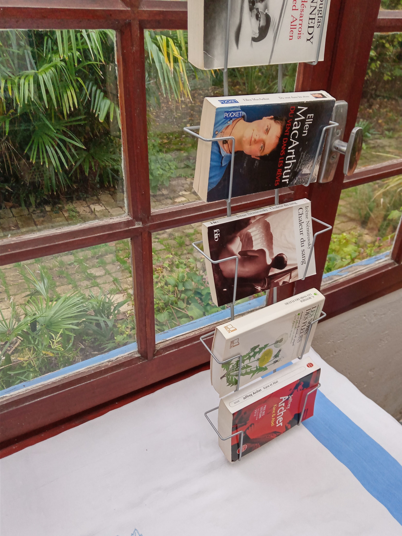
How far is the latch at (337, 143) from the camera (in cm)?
74.2
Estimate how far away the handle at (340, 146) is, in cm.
74.2
